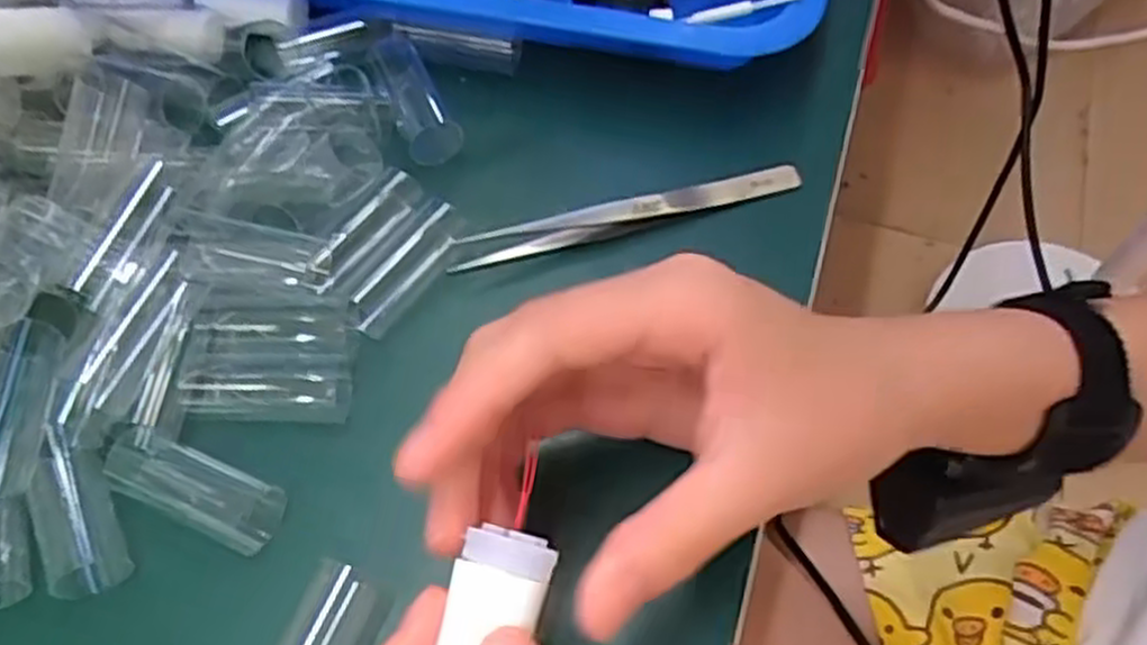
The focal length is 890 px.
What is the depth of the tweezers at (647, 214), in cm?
31.3
